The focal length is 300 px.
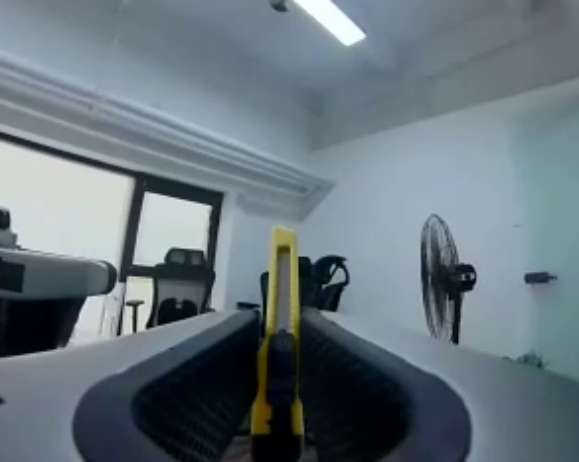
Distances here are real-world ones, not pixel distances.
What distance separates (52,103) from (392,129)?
3.163 meters

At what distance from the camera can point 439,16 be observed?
7.476ft

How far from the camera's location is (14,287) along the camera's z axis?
0.522ft

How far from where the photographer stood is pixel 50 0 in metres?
1.620

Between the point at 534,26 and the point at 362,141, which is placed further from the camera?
the point at 362,141

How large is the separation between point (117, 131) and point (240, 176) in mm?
1312

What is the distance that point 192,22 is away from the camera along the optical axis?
241.5 cm

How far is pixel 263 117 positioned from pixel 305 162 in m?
0.787

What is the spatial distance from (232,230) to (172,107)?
135.3cm

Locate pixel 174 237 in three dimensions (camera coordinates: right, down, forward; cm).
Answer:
(-113.6, 9.3, 289.7)

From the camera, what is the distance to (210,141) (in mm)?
2360

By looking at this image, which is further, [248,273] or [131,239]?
[248,273]

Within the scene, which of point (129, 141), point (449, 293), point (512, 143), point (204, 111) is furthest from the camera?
point (204, 111)

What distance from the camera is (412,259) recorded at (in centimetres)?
264.9

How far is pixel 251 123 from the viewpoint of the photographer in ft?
10.101

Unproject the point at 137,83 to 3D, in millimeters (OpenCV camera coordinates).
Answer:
(-1359, -1252, 2233)

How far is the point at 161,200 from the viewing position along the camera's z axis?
276.9 cm

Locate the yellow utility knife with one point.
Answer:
(275,336)
